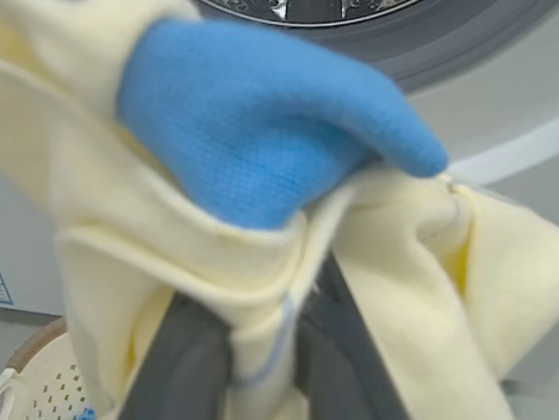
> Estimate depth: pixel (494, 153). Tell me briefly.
Estimated at 15.0 inches.
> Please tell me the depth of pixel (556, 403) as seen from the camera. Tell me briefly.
Depth: 23.3 inches.
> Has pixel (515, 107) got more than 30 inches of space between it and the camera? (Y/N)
N.
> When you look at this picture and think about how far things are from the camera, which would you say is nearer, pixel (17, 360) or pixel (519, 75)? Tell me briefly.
Pixel (519, 75), it seems.
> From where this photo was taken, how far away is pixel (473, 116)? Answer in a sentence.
It's about 14.5 inches away.
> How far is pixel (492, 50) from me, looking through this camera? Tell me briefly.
Somewhere near 13.1 inches.
